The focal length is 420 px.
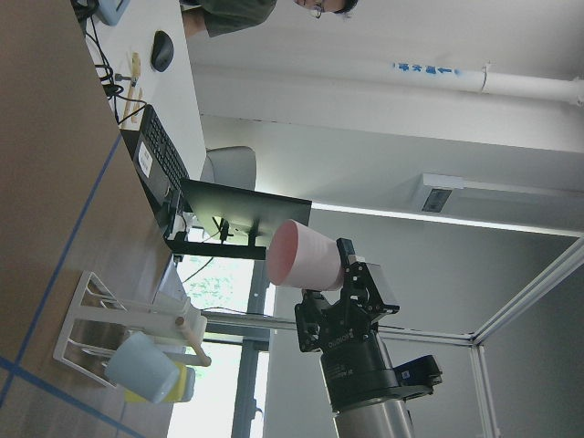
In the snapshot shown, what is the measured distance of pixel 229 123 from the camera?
238.8 centimetres

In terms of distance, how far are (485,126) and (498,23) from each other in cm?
64.5

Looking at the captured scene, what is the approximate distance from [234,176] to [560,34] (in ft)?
6.843

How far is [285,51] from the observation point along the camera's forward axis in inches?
99.69

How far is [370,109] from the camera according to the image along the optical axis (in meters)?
2.408

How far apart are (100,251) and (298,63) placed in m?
2.015

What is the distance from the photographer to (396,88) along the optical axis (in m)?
2.490

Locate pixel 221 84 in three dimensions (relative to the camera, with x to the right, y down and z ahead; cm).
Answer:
(-41.1, -79.3, 245.3)

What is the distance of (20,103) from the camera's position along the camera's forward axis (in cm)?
47.5

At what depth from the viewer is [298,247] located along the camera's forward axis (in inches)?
18.62

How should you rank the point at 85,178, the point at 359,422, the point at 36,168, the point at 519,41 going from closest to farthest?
the point at 359,422
the point at 36,168
the point at 85,178
the point at 519,41

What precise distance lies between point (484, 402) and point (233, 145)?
1.885 metres

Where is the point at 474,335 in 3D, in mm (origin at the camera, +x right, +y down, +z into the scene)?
(567, 356, 1324)

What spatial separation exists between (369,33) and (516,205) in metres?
1.426

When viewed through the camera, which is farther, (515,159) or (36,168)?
(515,159)

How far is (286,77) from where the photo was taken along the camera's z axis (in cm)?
250.2

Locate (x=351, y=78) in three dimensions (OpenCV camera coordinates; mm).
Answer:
(344, -833, 2463)

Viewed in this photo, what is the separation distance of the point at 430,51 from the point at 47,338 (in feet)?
8.838

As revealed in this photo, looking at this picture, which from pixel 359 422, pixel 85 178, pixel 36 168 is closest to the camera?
pixel 359 422

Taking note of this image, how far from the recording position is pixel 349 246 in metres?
0.514

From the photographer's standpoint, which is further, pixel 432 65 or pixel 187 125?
pixel 432 65

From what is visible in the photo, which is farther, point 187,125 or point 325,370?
point 187,125

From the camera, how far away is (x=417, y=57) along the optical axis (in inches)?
105.97
